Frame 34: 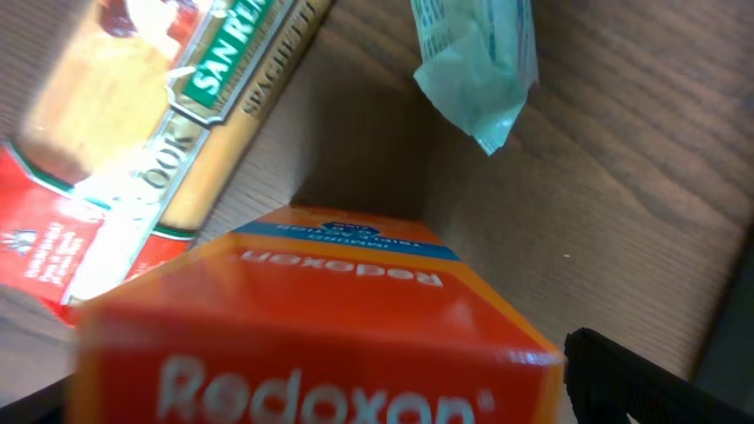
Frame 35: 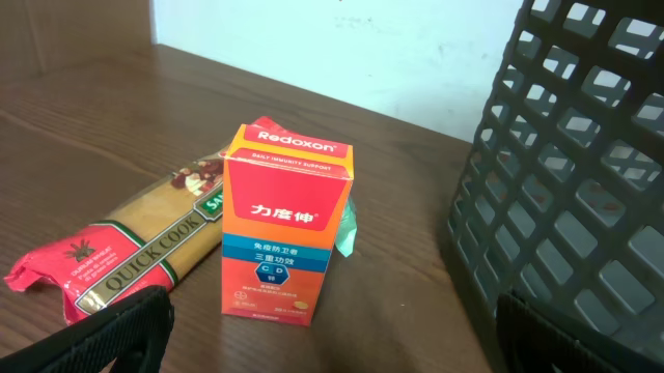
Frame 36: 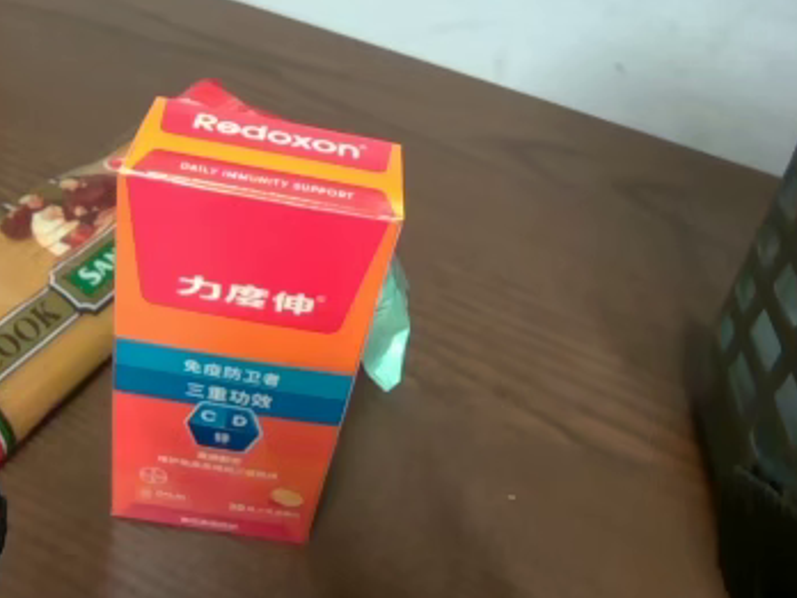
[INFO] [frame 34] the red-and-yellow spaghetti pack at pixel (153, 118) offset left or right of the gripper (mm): left: 92
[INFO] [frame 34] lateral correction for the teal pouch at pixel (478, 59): right
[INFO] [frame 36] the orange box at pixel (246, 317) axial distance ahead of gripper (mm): 96
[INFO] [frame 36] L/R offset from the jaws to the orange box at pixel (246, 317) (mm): left: 29
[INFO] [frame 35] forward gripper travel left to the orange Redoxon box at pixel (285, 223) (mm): 96
